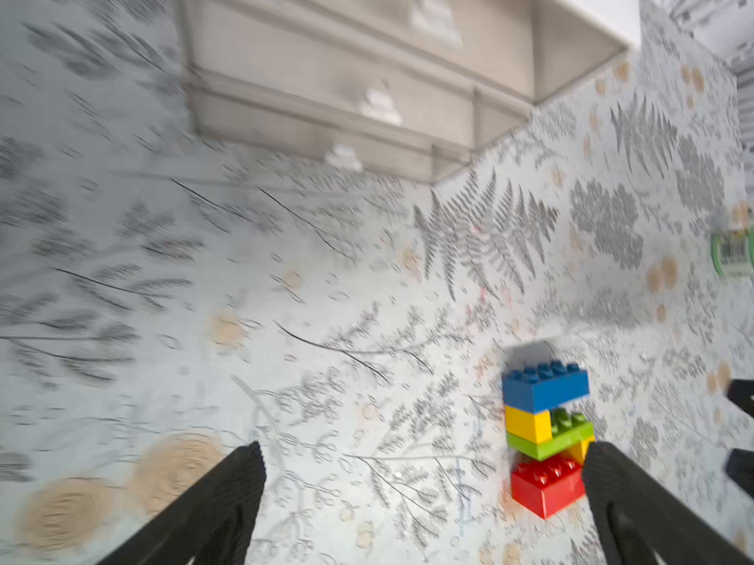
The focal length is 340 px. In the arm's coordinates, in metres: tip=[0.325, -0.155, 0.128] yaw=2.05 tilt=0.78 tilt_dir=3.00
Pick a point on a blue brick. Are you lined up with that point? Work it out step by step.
Blue brick: at (537, 388)
Going straight down, the gripper lands at: (316, 385)
Offset right in the picture ≈ 0.149 m
Offset up in the picture ≈ -0.011 m
Picture right, in the arm's axes = (cos(yaw), sin(yaw)) = (cos(2.05), sin(2.05)) = (-0.461, 0.887)
Picture up, in the arm's axes = (-sin(yaw), cos(yaw)) = (-0.887, -0.461)
Move = offset right × picture right + offset up × picture up = 0.149 × (-0.461, 0.887) + (-0.011) × (-0.887, -0.461) = (-0.059, 0.137) m
New position = tip + move = (0.325, -0.155) + (-0.059, 0.137) = (0.266, -0.018) m
Length of the move = √((-0.059)² + 0.137²) = 0.149 m
Lined up (within 0.02 m)? 0.149 ≥ 0.02, so no
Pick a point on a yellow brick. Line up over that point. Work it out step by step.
Yellow brick: at (530, 426)
Going straight down, the gripper lands at: (316, 385)
Offset right in the picture ≈ 0.147 m
Offset up in the picture ≈ -0.037 m
Picture right, in the arm's axes = (cos(yaw), sin(yaw)) = (cos(2.05), sin(2.05)) = (-0.461, 0.887)
Picture up, in the arm's axes = (-sin(yaw), cos(yaw)) = (-0.887, -0.461)
Move = offset right × picture right + offset up × picture up = 0.147 × (-0.461, 0.887) + (-0.037) × (-0.887, -0.461) = (-0.035, 0.147) m
New position = tip + move = (0.325, -0.155) + (-0.035, 0.147) = (0.290, -0.008) m
Length of the move = √((-0.035)² + 0.147²) = 0.151 m
Lined up to begin with (within 0.02 m)? 0.151 ≥ 0.02, so no
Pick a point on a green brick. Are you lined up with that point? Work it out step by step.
Green brick: at (570, 428)
Going straight down, the gripper lands at: (316, 385)
Offset right in the picture ≈ 0.185 m
Offset up in the picture ≈ -0.042 m
Picture right, in the arm's axes = (cos(yaw), sin(yaw)) = (cos(2.05), sin(2.05)) = (-0.461, 0.887)
Picture up, in the arm's axes = (-sin(yaw), cos(yaw)) = (-0.887, -0.461)
Move = offset right × picture right + offset up × picture up = 0.185 × (-0.461, 0.887) + (-0.042) × (-0.887, -0.461) = (-0.048, 0.183) m
New position = tip + move = (0.325, -0.155) + (-0.048, 0.183) = (0.277, 0.028) m
Length of the move = √((-0.048)² + 0.183²) = 0.189 m
Lined up (within 0.02 m)? 0.189 ≥ 0.02, so no
